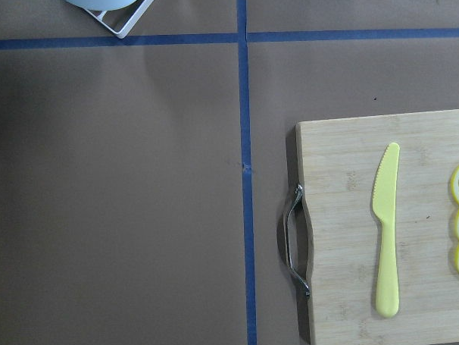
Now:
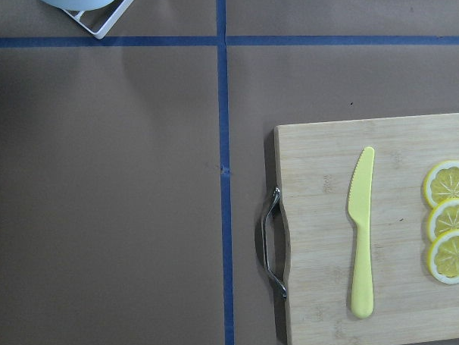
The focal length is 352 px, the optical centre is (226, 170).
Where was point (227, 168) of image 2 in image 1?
[249, 166]
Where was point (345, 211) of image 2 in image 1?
[369, 208]
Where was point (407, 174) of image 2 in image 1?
[434, 171]
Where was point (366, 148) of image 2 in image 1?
[390, 144]
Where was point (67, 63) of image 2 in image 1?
[89, 63]
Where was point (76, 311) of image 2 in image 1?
[100, 307]
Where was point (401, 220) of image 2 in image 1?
[428, 217]
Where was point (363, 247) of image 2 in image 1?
[388, 245]
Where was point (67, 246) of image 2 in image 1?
[92, 243]
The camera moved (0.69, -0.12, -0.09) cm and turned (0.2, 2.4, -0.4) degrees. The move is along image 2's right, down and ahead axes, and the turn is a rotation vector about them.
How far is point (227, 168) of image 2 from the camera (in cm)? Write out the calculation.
In image 1: (249, 166)
Lens distortion: small
Corrected for the turn = (249, 166) rotated by (-0.2, -2.4, 0.4) degrees = (234, 167)
Parallax in x = 234 - 227 = 7 px, too small to triangulate
Depth by eye ≈ 36.8 cm
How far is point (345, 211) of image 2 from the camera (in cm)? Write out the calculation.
In image 1: (369, 208)
Lens distortion: small
Corrected for the turn = (369, 208) rotated by (-0.2, -2.4, 0.4) degrees = (352, 210)
Parallax in x = 352 - 345 = 7 px, too small to triangulate
Depth by eye ≈ 36.3 cm
